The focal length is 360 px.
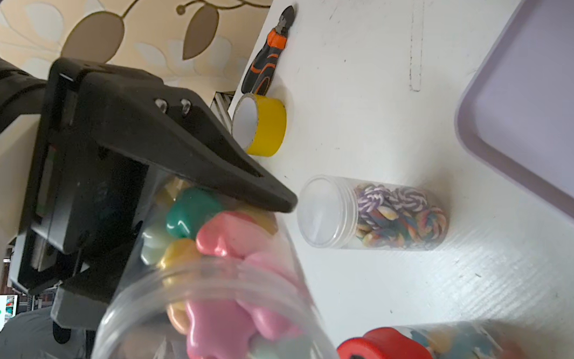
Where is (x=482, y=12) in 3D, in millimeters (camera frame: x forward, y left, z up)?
(335, -152, 127)

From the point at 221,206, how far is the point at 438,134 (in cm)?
28.1

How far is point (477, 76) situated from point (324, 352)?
0.29 m

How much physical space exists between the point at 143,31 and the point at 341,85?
0.40m

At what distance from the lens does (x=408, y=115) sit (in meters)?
0.38

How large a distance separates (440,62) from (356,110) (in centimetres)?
10.0

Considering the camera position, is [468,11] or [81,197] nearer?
[81,197]

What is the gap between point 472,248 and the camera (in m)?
0.33

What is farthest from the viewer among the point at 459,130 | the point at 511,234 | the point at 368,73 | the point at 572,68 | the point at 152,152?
the point at 368,73

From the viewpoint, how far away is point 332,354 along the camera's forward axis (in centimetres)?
9.0

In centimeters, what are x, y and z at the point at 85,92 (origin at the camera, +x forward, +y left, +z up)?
(12.4, 7.6, 3.1)

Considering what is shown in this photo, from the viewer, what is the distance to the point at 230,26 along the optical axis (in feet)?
2.26

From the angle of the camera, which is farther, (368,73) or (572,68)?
(368,73)

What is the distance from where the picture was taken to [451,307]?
335 millimetres

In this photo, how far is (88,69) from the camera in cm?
12.9

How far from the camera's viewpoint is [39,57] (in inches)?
22.77

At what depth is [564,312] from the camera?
0.28m

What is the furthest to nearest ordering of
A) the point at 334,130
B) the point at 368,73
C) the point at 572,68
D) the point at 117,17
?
the point at 117,17 → the point at 334,130 → the point at 368,73 → the point at 572,68

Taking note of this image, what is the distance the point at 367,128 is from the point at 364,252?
0.12m

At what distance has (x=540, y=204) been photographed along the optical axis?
292mm

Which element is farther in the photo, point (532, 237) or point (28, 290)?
point (532, 237)

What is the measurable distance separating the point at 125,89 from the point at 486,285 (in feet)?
0.98

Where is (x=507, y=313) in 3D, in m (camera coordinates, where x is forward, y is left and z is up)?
(0.304, -0.153, -0.090)
